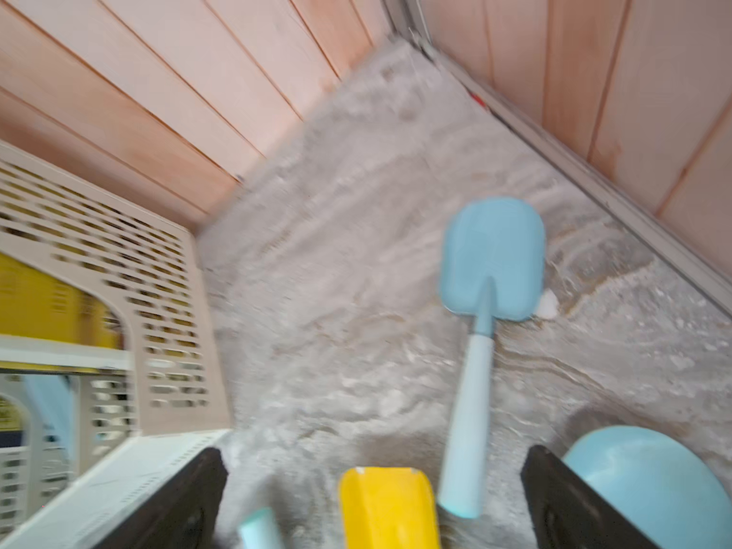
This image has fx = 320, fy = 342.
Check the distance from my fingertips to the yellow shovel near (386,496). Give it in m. Approximately 0.157 m.
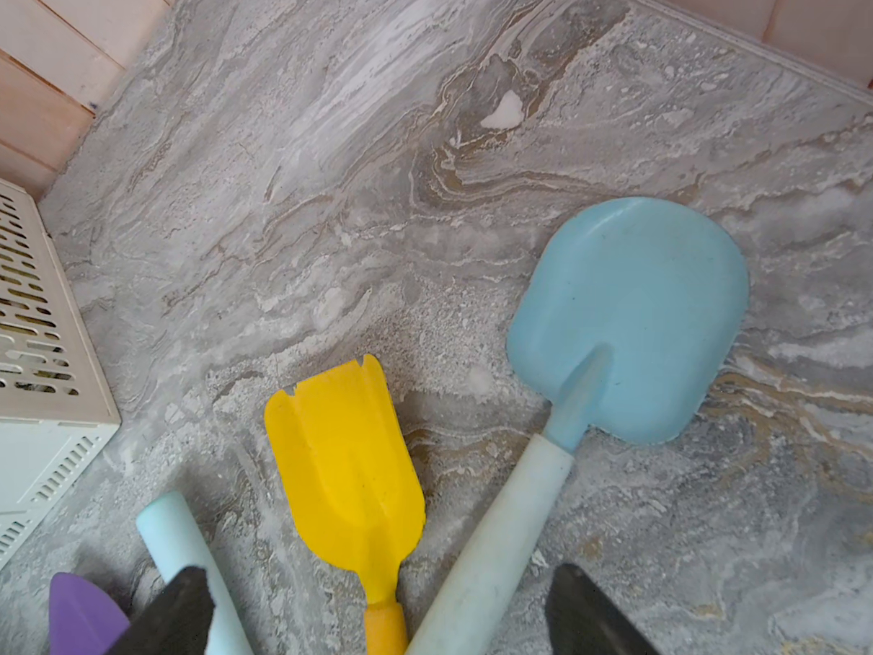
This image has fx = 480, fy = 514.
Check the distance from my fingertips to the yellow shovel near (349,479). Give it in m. Approximately 0.146 m.
